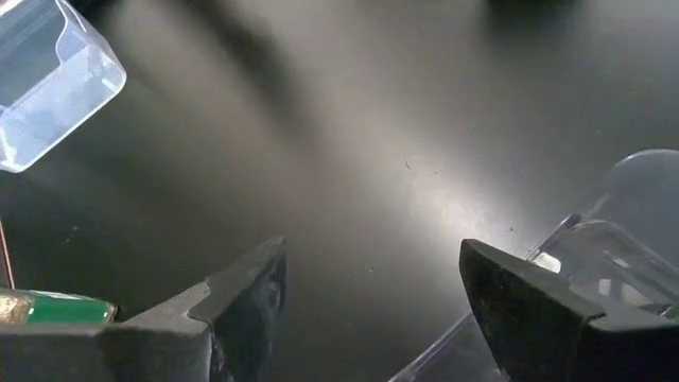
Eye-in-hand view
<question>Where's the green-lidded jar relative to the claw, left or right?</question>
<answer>Left</answer>
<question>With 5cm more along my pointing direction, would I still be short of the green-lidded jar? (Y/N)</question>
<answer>Y</answer>
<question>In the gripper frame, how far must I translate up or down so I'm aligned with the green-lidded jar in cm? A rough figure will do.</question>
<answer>11cm down</answer>
